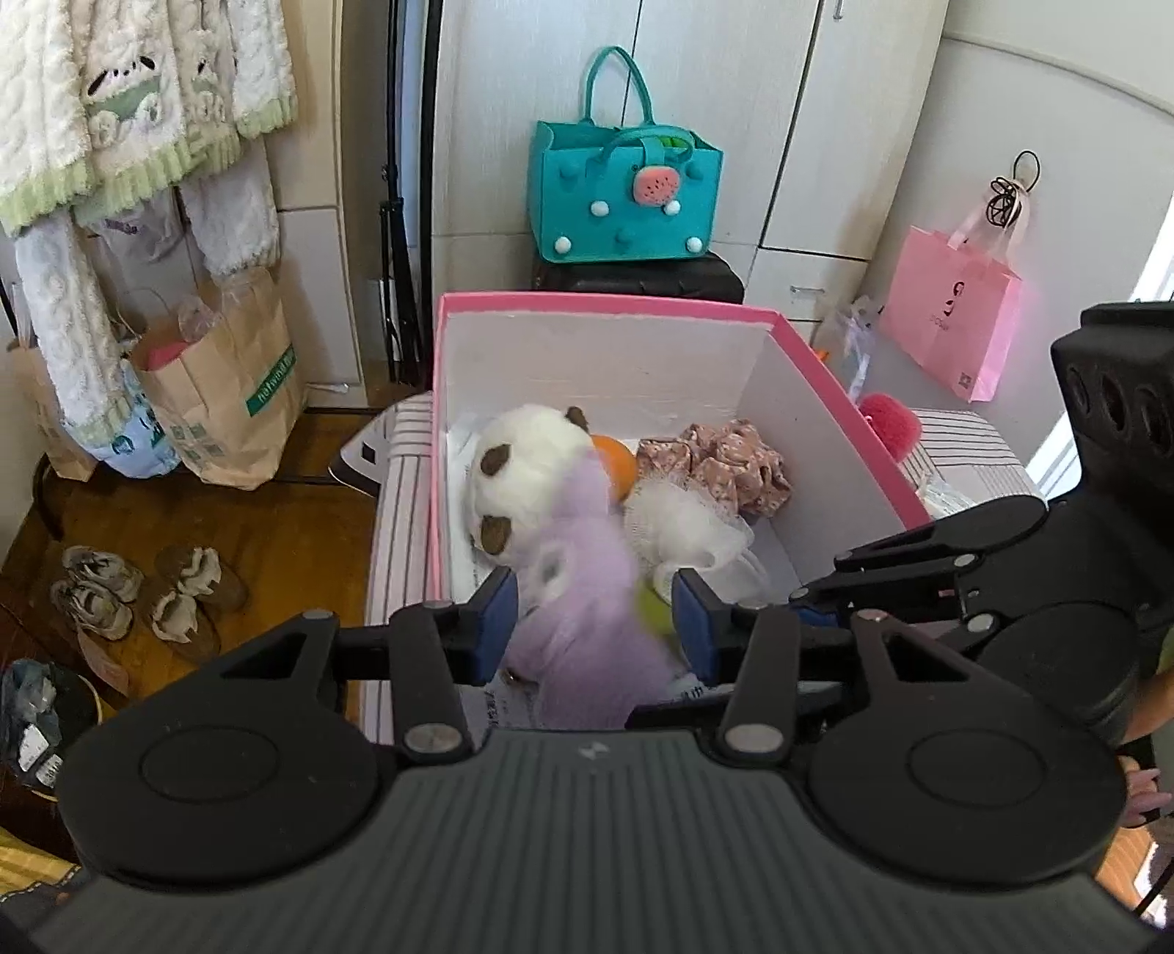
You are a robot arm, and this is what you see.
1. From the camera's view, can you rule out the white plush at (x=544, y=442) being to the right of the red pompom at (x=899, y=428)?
yes
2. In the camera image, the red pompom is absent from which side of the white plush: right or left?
left
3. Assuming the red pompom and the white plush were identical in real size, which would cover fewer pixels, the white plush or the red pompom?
the red pompom
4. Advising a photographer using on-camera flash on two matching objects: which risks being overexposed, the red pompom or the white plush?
the white plush
